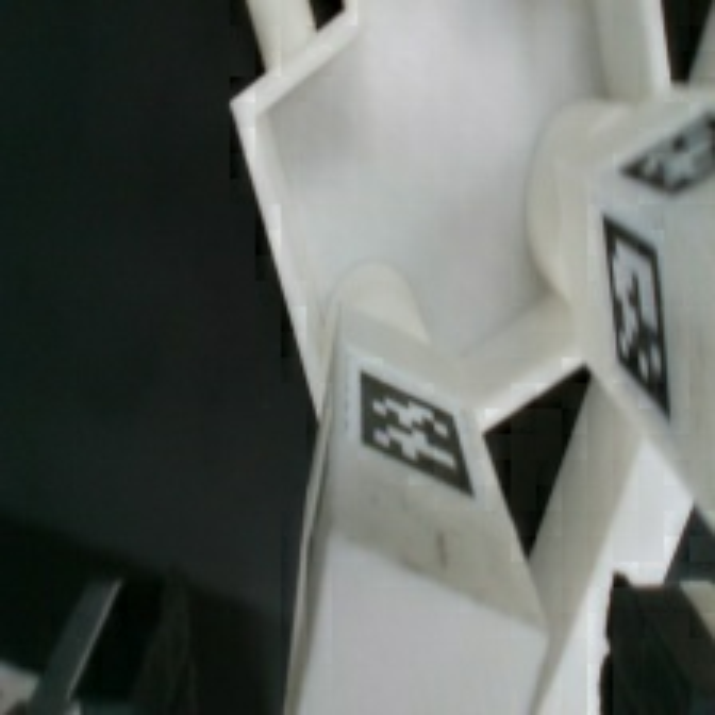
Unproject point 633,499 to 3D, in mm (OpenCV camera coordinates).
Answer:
(80, 25, 149)

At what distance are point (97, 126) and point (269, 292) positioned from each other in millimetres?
56

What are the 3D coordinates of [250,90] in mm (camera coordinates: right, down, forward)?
(-27, -36, 123)

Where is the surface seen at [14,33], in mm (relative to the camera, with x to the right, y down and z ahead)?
(-99, -51, 143)

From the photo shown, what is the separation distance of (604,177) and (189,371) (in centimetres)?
12.2

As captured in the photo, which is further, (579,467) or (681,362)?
(579,467)

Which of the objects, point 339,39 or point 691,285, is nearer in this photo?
point 691,285

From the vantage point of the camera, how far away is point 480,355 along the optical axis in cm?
16.1

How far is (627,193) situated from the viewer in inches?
4.07

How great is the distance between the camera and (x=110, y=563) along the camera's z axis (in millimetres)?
172

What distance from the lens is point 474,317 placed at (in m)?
0.16

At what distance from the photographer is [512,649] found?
6.8cm

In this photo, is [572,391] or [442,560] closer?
[442,560]

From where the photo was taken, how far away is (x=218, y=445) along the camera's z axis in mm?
167

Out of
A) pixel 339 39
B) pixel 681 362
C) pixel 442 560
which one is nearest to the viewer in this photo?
pixel 442 560

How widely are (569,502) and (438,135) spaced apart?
0.08 meters

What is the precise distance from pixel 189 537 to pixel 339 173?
0.09 metres

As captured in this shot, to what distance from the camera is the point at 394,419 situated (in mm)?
94

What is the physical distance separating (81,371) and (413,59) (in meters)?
0.12

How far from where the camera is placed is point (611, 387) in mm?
123

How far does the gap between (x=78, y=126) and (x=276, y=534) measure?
9.3 cm

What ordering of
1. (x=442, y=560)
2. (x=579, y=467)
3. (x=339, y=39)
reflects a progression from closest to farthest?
(x=442, y=560)
(x=339, y=39)
(x=579, y=467)

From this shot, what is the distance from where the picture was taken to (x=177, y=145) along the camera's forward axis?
0.15 metres
